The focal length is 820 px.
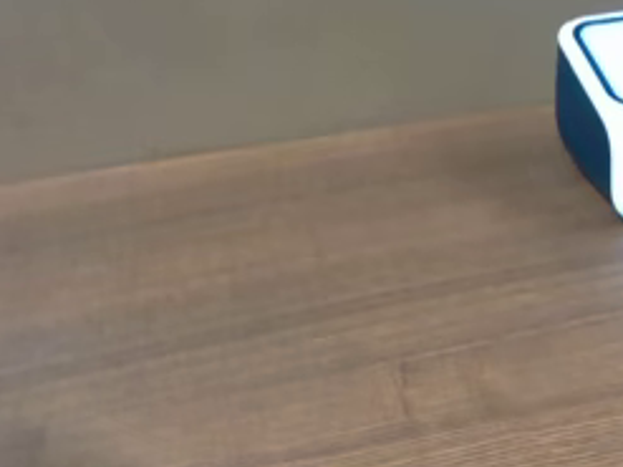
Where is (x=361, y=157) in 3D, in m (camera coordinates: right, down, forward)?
(0.037, -0.052, 0.586)

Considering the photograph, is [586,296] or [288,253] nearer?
[586,296]

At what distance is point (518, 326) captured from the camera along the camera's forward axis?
0.395 meters

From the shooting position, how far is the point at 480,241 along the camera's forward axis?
0.469m

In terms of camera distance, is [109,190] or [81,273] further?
[109,190]

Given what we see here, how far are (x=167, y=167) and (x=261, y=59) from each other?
0.101 m

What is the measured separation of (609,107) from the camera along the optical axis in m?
0.454

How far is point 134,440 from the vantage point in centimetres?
36.3

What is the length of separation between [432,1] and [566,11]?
102 millimetres

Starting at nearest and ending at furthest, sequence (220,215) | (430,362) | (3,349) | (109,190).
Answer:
(430,362) → (3,349) → (220,215) → (109,190)

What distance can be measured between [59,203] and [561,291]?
1.128ft

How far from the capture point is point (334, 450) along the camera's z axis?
0.340 meters

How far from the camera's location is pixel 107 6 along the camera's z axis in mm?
571

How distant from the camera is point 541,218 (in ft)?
1.586

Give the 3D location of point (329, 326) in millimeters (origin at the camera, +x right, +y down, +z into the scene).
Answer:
(10, 48, 417)

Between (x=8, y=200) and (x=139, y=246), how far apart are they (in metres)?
0.133

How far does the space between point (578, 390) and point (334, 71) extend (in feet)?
1.089

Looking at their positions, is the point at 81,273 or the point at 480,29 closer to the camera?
the point at 81,273

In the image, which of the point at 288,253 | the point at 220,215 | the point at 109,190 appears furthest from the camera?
the point at 109,190

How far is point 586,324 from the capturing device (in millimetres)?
390

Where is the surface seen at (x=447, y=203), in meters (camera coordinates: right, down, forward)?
(0.087, -0.019, 0.513)

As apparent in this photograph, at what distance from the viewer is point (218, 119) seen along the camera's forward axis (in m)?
0.614

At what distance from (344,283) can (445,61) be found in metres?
0.238
